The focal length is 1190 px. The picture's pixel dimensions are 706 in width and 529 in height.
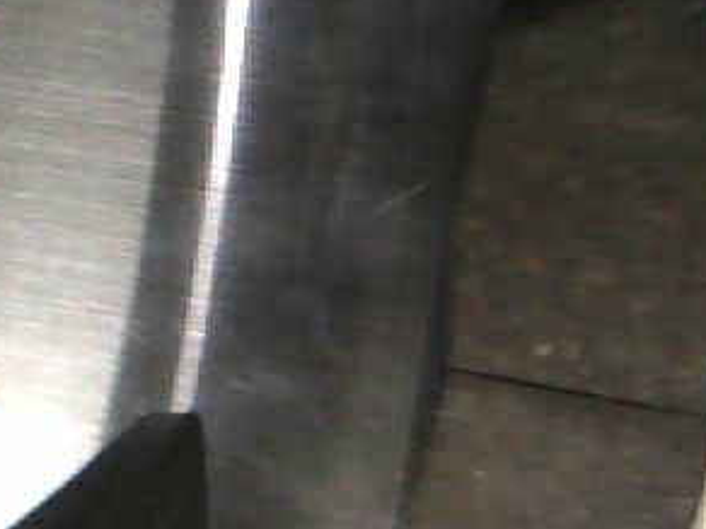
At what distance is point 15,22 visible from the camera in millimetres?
159

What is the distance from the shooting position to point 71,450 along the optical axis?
0.575 ft

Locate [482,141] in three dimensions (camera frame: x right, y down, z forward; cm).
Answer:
(1.5, -1.4, 13.9)

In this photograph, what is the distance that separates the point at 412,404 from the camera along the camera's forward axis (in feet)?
0.54

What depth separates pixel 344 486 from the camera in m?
0.17

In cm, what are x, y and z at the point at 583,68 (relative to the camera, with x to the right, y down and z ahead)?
(2.7, -2.3, 13.6)

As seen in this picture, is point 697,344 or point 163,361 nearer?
point 697,344

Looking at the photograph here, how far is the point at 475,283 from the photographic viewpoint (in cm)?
14.4

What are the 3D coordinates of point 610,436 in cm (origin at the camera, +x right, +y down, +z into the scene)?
(3.1, 2.1, 14.4)

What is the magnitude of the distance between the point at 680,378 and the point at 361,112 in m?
0.05

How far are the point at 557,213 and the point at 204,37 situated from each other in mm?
51

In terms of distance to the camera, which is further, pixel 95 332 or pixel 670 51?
pixel 95 332

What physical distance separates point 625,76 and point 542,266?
0.082 ft

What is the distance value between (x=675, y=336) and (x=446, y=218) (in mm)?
34

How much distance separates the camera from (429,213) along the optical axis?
15.5 cm

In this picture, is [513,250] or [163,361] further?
[163,361]

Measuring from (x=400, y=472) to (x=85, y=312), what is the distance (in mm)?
48

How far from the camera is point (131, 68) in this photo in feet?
0.52

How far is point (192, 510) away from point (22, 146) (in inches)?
2.70

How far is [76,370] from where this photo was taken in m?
0.17

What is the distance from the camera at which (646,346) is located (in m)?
0.14
